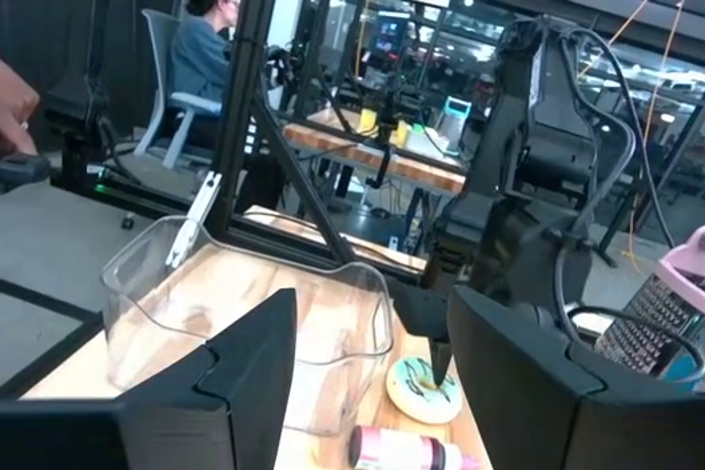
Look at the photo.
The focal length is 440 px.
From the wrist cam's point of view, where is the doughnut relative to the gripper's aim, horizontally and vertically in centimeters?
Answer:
right 7.6, down 25.2
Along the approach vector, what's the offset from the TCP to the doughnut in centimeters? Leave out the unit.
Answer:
27.4
